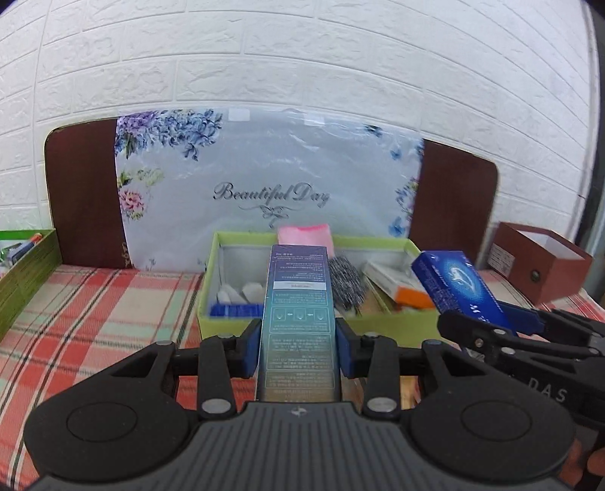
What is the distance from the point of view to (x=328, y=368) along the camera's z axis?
11.5 centimetres

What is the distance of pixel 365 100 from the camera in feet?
1.258

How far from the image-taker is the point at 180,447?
0.148 feet

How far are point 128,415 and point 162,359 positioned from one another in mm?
32

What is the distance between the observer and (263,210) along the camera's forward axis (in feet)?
1.373

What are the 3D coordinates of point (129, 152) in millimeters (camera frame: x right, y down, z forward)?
(-249, -152, 339)

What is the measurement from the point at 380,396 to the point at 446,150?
479mm

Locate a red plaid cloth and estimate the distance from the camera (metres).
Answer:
(95,310), 0.311 metres

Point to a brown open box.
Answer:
(541,264)

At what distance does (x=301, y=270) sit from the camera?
0.535 ft

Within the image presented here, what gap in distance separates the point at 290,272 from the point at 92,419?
12.8 centimetres

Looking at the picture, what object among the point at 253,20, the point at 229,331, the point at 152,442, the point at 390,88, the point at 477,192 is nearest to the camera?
the point at 152,442

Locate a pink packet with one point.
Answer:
(304, 234)

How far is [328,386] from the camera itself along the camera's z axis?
10.9 centimetres

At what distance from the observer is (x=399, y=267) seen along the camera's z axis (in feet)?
1.354

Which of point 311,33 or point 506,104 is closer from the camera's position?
point 311,33

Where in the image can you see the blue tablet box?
(458, 287)

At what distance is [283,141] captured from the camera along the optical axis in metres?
0.376

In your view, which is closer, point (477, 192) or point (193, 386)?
point (193, 386)

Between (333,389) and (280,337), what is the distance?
0.035 meters

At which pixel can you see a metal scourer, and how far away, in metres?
[346, 283], 0.305 metres

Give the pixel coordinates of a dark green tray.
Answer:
[27, 276]

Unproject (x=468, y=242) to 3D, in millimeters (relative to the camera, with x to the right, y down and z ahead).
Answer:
(353, -28, 508)
